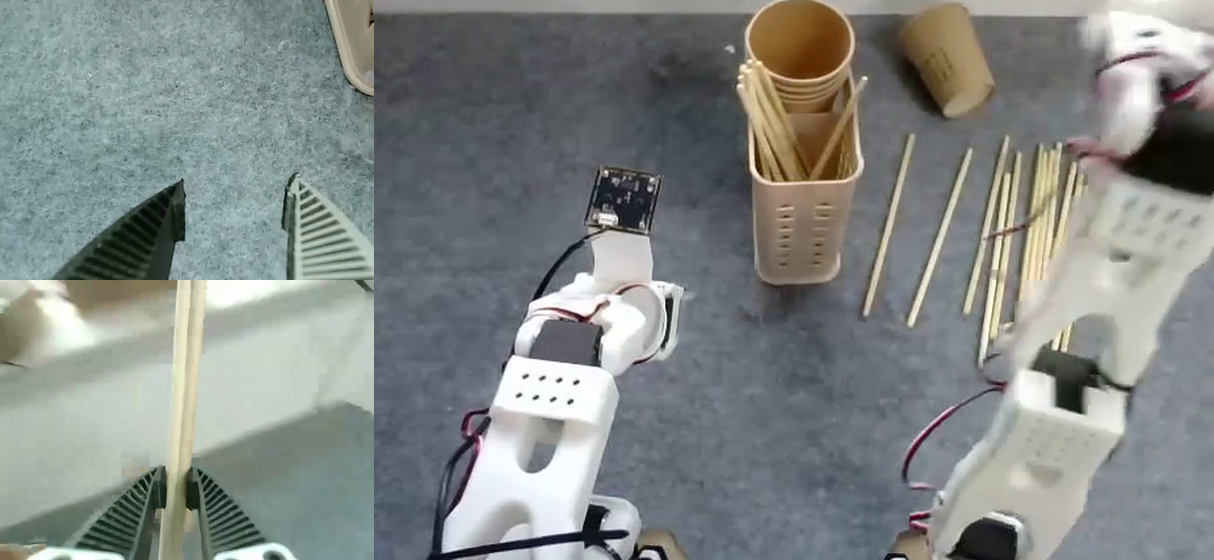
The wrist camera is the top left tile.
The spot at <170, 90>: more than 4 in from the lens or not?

yes

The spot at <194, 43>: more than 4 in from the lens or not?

yes

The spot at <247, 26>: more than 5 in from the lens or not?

yes

